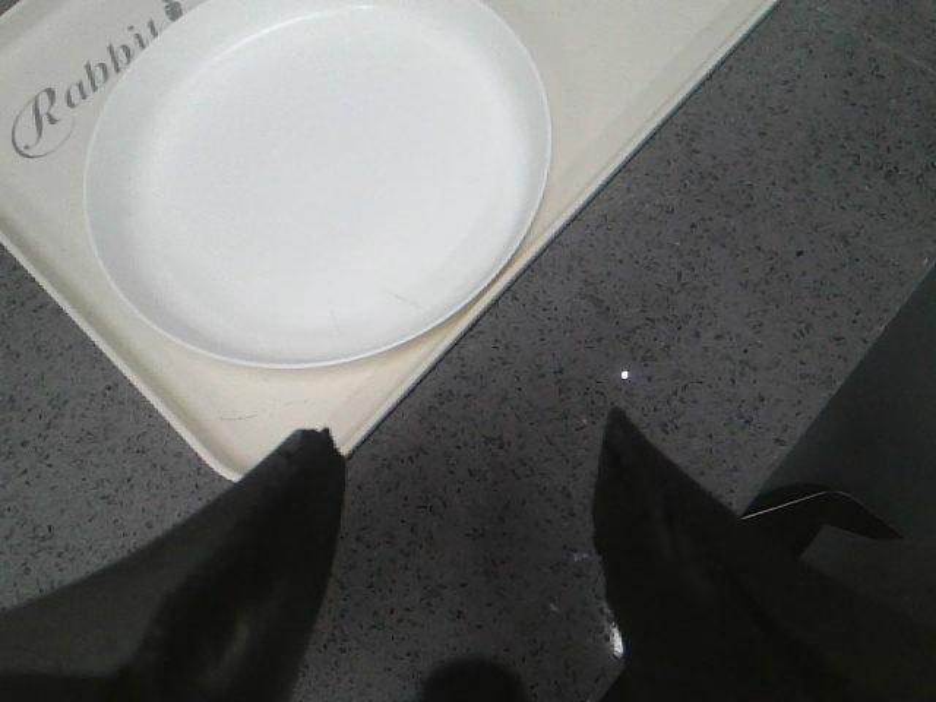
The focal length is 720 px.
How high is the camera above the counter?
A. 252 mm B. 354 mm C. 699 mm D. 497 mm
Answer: A
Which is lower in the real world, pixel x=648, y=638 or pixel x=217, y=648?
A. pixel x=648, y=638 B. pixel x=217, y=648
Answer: A
